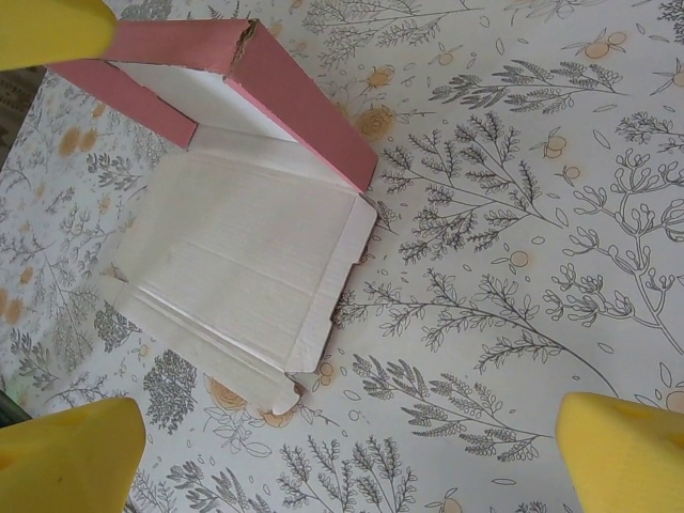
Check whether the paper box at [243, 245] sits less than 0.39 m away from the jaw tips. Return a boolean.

true

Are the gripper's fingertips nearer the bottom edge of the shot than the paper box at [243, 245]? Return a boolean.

true

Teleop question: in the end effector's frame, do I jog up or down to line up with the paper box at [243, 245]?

down

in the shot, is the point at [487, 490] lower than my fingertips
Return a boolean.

true

